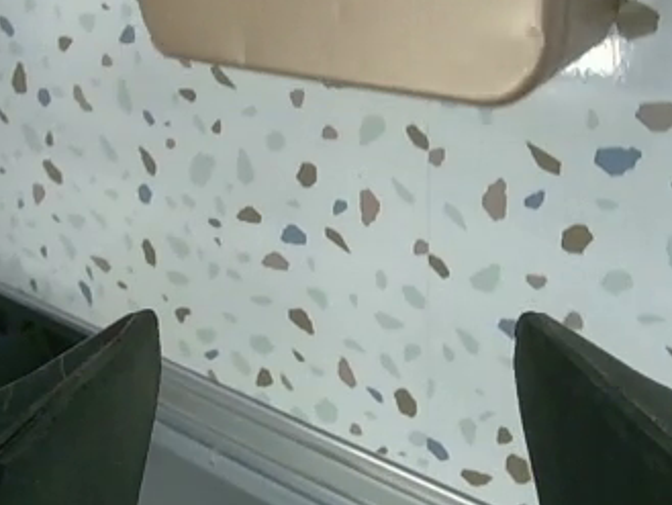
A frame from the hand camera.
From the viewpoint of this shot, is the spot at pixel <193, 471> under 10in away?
No.
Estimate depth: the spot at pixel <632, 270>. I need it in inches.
Looks like 13.3in.
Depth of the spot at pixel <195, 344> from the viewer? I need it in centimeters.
About 55.7cm from the camera.
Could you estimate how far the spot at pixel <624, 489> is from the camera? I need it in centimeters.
Somewhere near 9.3cm.
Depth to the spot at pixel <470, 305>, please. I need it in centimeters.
That's 39.6cm.
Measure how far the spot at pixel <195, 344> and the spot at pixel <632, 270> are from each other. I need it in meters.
The distance is about 0.318m.
